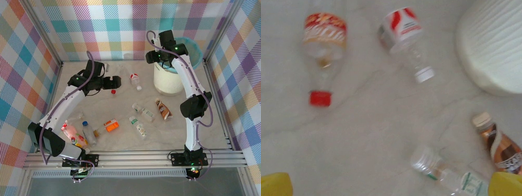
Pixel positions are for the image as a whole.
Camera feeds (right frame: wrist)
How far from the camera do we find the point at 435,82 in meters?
0.40

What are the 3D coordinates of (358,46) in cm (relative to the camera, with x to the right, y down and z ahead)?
(-5.7, -9.1, 36.4)

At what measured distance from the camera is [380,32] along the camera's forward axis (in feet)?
1.19

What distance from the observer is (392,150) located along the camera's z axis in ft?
1.12

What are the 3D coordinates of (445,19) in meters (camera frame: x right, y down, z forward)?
(0.116, -0.168, 0.448)

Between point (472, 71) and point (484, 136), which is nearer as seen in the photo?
point (484, 136)

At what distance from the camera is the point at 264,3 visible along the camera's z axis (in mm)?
324

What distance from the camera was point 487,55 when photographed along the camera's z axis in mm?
392

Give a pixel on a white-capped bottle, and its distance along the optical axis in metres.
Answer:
(404, 32), 0.329 metres

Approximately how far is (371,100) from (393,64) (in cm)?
8.0

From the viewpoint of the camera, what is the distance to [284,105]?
11.85 inches

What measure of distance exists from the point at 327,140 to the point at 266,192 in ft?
0.81

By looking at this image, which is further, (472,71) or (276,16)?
(472,71)

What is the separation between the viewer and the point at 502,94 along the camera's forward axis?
0.44 metres

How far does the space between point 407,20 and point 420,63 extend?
7.2 centimetres

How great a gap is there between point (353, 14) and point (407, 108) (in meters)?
0.20

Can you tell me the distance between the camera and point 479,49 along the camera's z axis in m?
0.41

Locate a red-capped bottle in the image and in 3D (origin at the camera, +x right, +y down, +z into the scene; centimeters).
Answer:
(324, 42), at (-9.2, -7.6, 28.2)
